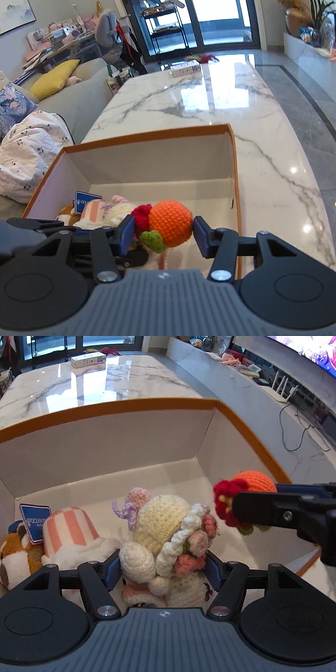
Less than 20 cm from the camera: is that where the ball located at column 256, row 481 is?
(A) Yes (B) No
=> (A) Yes
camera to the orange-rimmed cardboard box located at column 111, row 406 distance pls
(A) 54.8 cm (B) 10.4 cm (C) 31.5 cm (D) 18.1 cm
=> (D) 18.1 cm
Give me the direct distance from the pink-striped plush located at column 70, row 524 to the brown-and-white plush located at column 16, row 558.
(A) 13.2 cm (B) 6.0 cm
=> (B) 6.0 cm
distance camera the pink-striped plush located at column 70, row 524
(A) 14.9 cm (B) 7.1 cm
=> (A) 14.9 cm
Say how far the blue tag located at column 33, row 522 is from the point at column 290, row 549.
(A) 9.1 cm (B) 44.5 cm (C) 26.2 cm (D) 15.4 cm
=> (C) 26.2 cm
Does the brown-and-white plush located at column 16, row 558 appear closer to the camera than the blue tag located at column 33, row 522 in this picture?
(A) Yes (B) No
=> (A) Yes
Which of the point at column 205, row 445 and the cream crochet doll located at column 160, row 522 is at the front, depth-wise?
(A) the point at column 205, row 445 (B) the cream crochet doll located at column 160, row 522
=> (B) the cream crochet doll located at column 160, row 522
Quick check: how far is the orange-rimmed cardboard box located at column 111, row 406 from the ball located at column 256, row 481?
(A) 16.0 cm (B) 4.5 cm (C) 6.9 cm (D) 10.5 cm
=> (A) 16.0 cm
